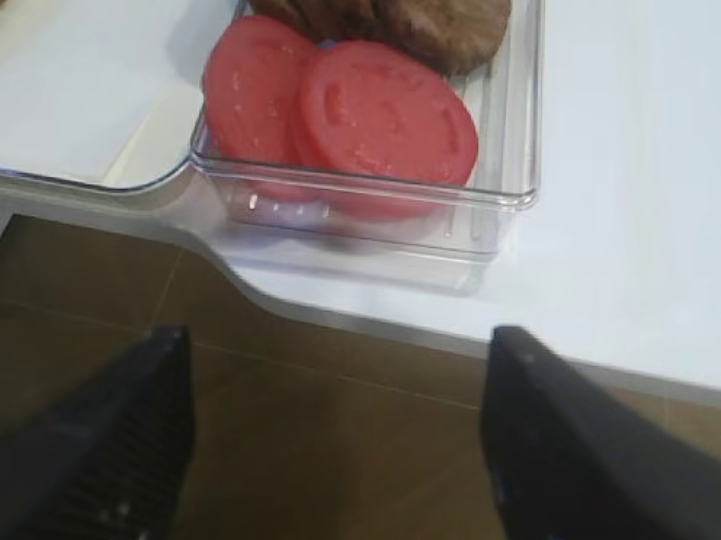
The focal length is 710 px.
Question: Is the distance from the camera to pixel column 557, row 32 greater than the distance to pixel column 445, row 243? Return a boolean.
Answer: True

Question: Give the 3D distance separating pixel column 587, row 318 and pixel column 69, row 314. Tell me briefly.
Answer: Approximately 42.0 inches.

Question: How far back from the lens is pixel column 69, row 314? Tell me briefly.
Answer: Looks like 46.7 inches.

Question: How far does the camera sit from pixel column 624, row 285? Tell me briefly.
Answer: Depth: 11.7 inches.

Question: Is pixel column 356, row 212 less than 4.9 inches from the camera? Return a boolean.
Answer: False

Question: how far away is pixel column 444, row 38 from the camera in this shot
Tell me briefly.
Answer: Its depth is about 12.4 inches.

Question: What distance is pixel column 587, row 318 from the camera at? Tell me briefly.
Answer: Looks like 11.4 inches.

